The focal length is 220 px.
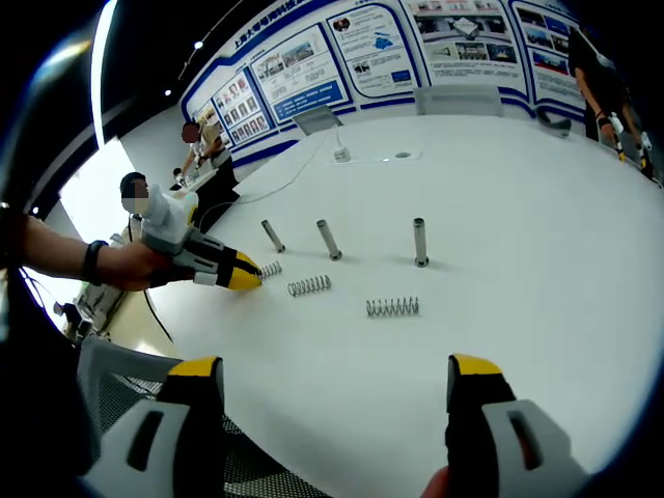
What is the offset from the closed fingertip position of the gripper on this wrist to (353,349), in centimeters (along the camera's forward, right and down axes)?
(6.6, 1.2, 2.5)

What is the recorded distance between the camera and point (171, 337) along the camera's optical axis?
0.283m

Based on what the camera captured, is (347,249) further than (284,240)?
No

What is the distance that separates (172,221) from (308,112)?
1.670 metres

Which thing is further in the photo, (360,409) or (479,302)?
(479,302)

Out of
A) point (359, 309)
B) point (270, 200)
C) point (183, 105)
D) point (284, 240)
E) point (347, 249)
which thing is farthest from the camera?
point (183, 105)

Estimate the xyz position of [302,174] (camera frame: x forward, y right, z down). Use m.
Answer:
(0.599, -0.098, -0.239)

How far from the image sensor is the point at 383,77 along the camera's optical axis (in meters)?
1.541

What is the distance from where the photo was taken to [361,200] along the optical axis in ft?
1.249

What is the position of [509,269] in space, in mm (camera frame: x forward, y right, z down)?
(184, 191, 13)

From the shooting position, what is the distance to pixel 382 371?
0.166 metres

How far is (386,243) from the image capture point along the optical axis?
0.281 meters

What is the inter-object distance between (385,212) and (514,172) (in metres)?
0.294

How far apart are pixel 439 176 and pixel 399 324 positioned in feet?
1.001

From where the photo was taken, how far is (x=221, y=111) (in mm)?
2662

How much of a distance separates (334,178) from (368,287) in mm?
339

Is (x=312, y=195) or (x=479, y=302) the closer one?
(x=479, y=302)

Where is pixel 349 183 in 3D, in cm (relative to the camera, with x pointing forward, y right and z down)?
(45.1, 2.8, -15.9)

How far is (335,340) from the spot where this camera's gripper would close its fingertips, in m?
0.081

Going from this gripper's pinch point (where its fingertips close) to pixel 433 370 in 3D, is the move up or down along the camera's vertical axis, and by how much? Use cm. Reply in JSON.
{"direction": "down", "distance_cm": 3.3}

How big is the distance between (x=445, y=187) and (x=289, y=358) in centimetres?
35.0

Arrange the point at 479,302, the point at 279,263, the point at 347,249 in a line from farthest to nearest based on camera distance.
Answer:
1. the point at 279,263
2. the point at 347,249
3. the point at 479,302

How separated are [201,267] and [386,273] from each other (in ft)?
0.744

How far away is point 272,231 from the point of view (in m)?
0.325

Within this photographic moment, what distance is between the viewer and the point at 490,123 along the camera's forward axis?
21.83 inches

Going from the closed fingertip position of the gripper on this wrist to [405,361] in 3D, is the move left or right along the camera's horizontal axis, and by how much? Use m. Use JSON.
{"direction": "right", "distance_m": 0.055}

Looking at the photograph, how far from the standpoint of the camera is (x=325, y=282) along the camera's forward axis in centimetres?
26.1
